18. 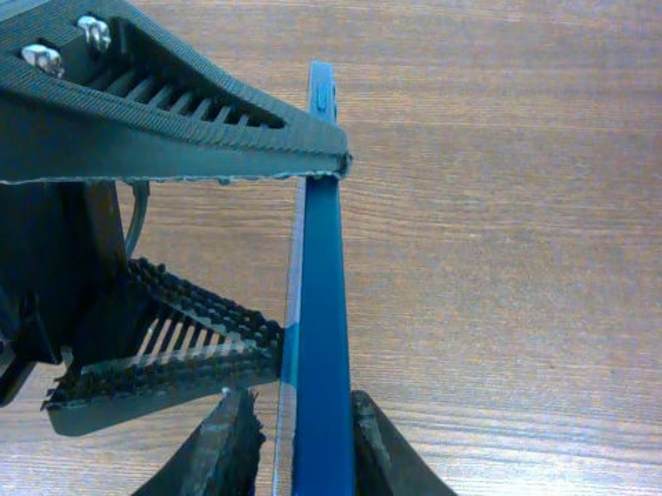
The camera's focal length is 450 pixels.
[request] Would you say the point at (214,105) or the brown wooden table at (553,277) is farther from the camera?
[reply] brown wooden table at (553,277)
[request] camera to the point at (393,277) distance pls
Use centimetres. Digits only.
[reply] 36.9
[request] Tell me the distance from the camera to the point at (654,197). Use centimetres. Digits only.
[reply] 40.2
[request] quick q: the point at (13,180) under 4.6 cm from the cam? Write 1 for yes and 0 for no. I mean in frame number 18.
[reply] 0
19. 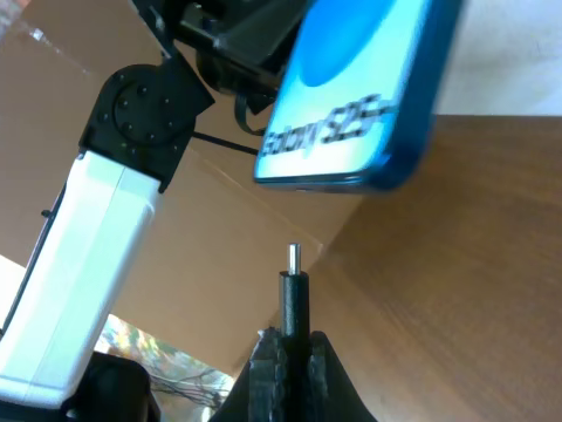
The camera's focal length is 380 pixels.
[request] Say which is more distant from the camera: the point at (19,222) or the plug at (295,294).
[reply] point at (19,222)
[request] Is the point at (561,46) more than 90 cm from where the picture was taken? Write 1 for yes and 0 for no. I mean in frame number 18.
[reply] 0
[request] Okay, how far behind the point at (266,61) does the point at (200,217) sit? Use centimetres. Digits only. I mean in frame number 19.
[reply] 70.0
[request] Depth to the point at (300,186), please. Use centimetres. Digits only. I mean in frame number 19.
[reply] 9.4
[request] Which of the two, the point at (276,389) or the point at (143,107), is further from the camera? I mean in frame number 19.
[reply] point at (143,107)
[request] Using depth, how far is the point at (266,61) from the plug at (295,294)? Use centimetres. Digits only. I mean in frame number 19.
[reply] 11.0
